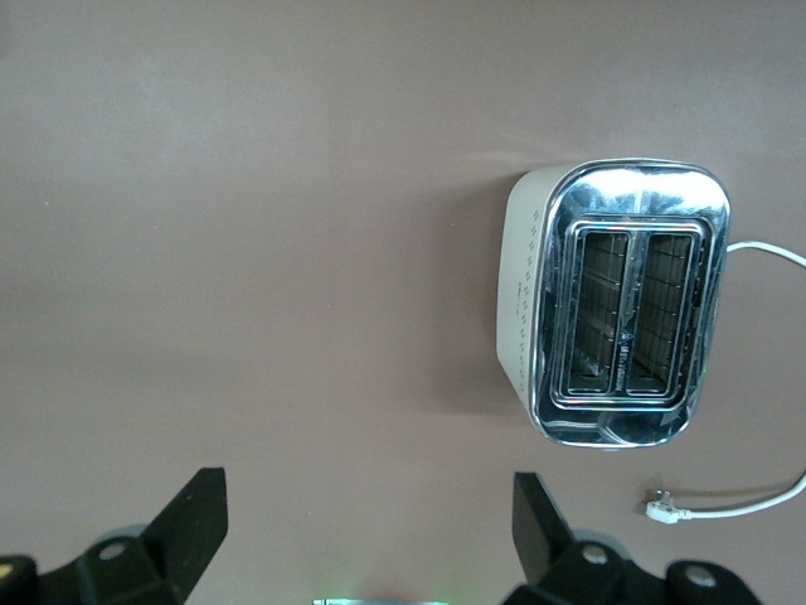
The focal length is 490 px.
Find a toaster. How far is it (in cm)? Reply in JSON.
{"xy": [613, 245], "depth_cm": 40.4}
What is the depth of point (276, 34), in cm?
51.3
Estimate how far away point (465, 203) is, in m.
0.556
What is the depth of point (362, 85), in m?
0.526
